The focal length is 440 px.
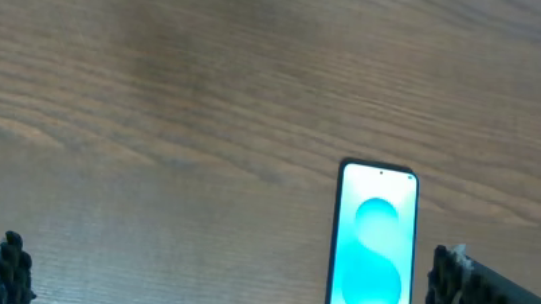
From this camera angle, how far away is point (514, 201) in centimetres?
45.2

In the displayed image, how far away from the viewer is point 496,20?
0.476 meters

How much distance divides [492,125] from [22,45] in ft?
1.460

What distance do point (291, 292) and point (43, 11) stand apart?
0.312m

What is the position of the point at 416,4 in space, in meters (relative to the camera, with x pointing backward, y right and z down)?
(-0.450, 0.149, -0.151)

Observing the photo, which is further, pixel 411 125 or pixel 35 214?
pixel 411 125

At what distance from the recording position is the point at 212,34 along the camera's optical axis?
1.250 feet

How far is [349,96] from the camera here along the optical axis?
414 mm

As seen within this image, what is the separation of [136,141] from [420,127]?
0.875ft

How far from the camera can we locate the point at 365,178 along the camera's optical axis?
403 millimetres

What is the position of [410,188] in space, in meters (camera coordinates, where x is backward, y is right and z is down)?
(-0.412, 0.126, 0.033)

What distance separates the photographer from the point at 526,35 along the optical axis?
486 millimetres

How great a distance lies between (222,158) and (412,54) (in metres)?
0.220

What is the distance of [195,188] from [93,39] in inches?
5.97

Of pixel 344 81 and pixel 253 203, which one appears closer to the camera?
pixel 253 203

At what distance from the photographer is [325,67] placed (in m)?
0.410

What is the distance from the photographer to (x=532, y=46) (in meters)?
0.486

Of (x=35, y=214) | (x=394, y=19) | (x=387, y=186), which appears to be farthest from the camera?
(x=394, y=19)

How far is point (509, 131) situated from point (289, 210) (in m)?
0.250

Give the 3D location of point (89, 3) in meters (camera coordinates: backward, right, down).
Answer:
(-0.352, -0.154, -0.126)

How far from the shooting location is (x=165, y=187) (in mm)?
354

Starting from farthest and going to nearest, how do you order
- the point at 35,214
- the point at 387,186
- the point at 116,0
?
the point at 387,186 > the point at 116,0 > the point at 35,214

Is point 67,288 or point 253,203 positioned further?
point 253,203
